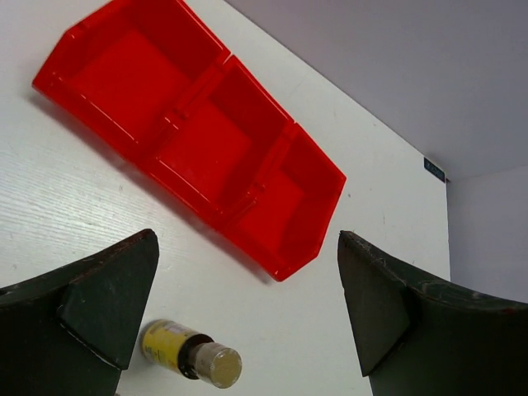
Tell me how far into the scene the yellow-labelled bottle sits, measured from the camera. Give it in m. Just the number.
0.282
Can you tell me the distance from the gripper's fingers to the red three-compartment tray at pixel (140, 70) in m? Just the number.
0.346
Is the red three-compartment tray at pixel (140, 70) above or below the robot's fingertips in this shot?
above
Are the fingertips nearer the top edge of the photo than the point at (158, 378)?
yes
